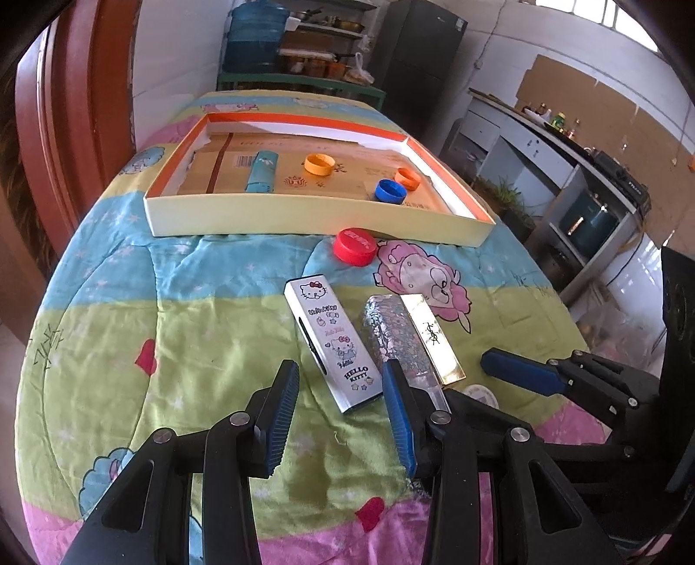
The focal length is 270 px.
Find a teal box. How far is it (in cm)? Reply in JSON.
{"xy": [261, 172], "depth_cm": 20.9}
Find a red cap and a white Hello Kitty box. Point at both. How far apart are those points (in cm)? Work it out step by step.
Red cap: at (354, 247), depth: about 18.1 cm
White Hello Kitty box: at (332, 339), depth: about 13.4 cm
Gap in the image plane: about 5.7 cm
Depth gap = 18.1 - 13.4 = 4.7 cm
Total distance = sqrt(gap in the image plane^2 + depth gap^2) = sqrt(5.7^2 + 4.7^2) = 7.4 cm
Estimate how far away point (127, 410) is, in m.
0.089
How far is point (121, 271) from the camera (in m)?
0.132
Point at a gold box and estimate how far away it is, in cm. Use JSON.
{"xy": [430, 337], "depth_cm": 14.0}
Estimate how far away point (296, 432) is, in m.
0.110
